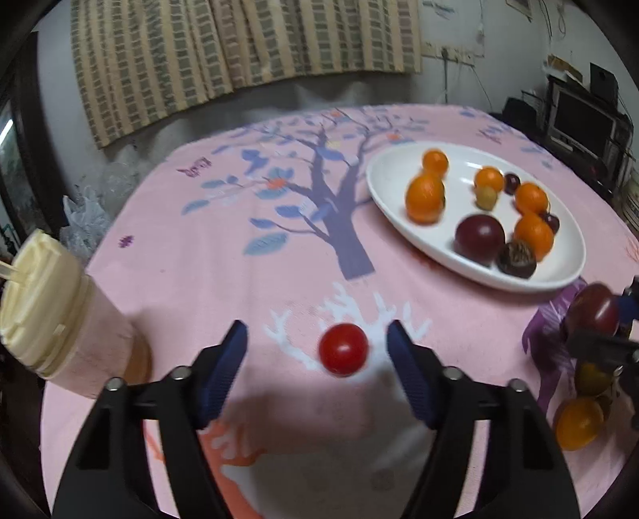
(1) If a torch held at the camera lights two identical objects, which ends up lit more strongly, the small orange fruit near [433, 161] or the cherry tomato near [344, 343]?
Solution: the cherry tomato
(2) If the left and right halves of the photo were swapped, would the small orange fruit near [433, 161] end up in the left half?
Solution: yes
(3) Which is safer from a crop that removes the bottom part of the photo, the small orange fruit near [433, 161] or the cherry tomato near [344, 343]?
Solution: the small orange fruit
